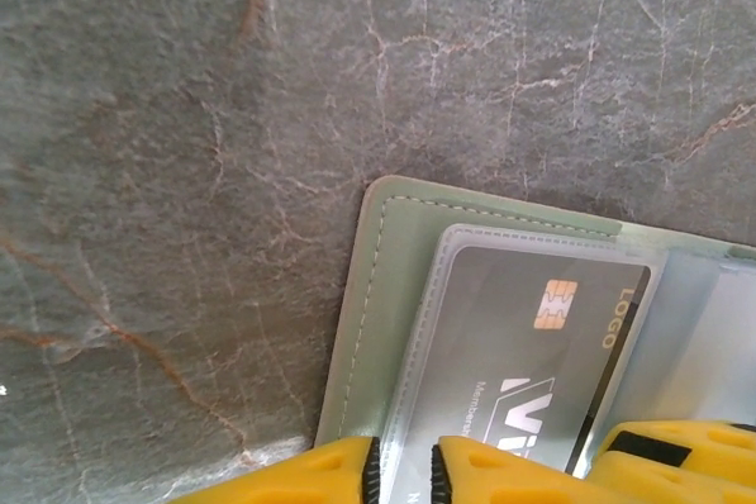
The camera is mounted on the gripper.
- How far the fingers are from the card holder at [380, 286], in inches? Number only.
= 1.3
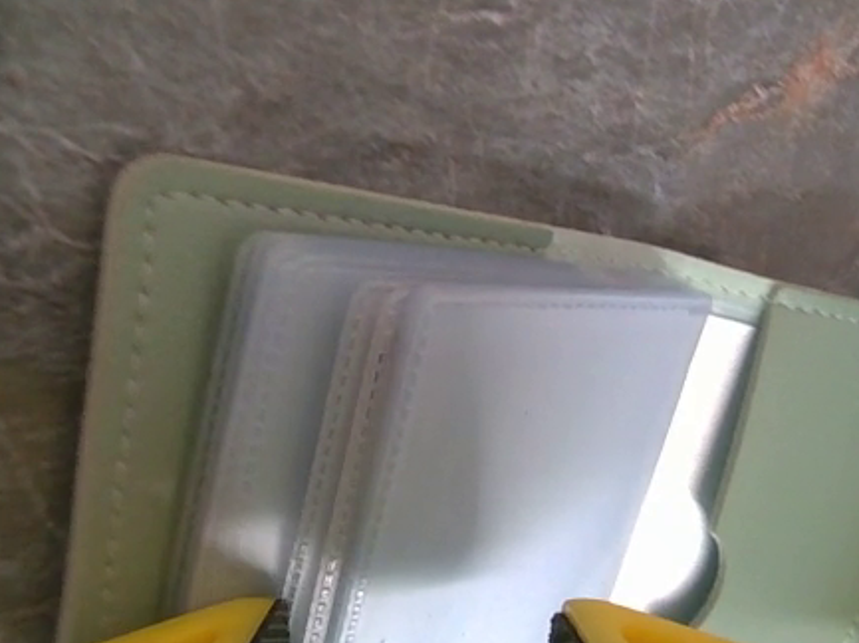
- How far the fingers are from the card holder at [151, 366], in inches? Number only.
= 1.8
